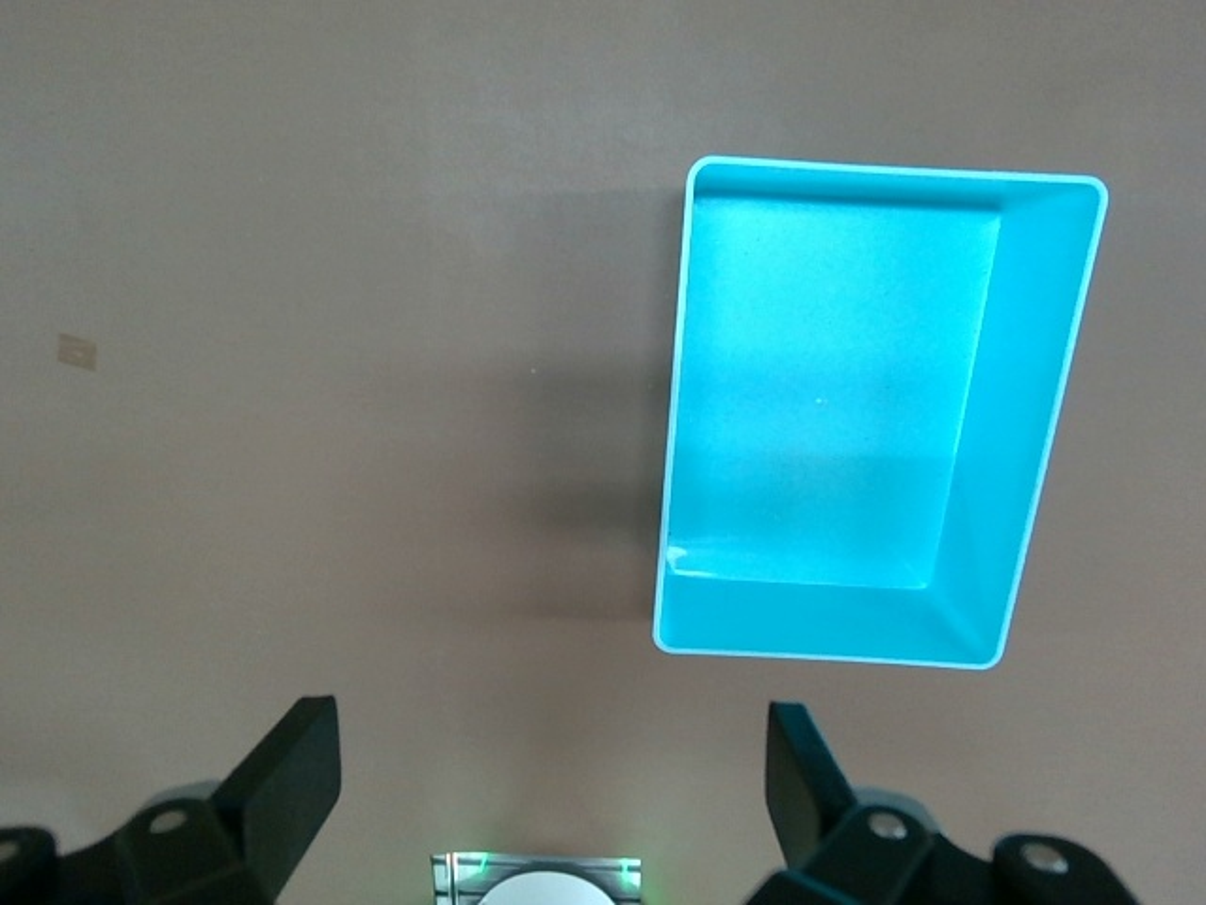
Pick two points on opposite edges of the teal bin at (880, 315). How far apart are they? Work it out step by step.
Real span ≈ 25.3 cm
Opposite edges: (670, 398), (1054, 427)
Apparent span = √((1054 - 670)² + (427 - 398)²) = 385 px
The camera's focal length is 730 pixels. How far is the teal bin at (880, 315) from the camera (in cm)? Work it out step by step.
Distance = focal length · real span / apparent span = 730 · 25.3 / 385 = 48.0 cm
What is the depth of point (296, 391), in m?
0.559
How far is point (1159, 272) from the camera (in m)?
0.516
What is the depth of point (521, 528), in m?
0.585
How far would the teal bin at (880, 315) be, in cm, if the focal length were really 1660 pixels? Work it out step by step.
Distance = focal length · real span / apparent span = 1660 · 25.3 / 385 = 109.1 cm
